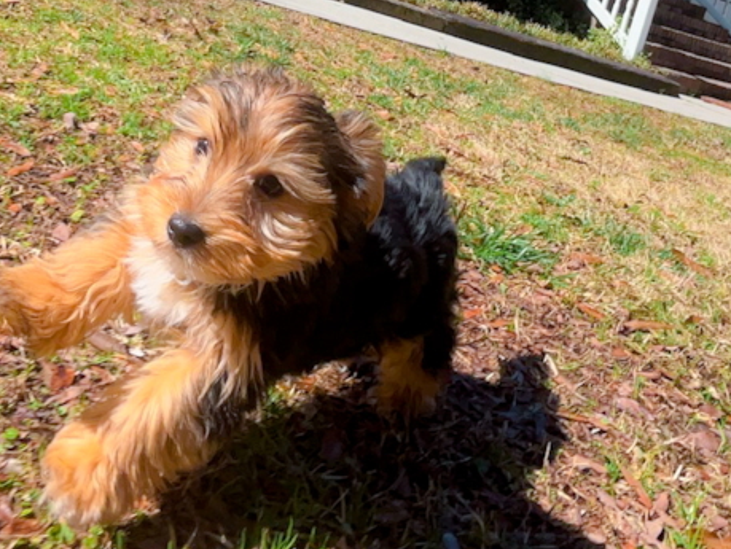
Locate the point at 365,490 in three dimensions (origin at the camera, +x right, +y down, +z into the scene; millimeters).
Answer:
(-2, 613, 2788)

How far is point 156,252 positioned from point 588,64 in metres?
10.8

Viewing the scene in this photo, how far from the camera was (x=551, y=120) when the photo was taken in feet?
24.7

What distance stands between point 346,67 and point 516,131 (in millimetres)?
1272

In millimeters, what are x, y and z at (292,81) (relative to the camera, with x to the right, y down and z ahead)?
(-171, -449, 2204)

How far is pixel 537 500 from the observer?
3.00 meters

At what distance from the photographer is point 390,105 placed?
6027 mm

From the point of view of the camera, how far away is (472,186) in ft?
16.9

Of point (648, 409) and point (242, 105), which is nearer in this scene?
point (242, 105)

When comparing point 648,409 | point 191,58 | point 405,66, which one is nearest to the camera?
point 648,409

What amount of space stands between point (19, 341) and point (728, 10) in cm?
1715

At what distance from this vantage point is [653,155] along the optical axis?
25.5 feet

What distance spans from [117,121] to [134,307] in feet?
6.43

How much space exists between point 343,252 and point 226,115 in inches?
19.9

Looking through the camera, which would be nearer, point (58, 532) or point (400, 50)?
point (58, 532)

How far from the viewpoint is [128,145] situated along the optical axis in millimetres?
3978

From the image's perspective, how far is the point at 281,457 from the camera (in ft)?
9.12

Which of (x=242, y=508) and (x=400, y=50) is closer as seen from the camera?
(x=242, y=508)

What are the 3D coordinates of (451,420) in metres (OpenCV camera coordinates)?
(0.28, 0.48, 3.24)

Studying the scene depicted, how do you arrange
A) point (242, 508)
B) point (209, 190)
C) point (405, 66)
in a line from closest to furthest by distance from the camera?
1. point (209, 190)
2. point (242, 508)
3. point (405, 66)

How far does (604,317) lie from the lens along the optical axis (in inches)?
165

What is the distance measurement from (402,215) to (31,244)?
4.28ft

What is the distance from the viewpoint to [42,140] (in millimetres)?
3785
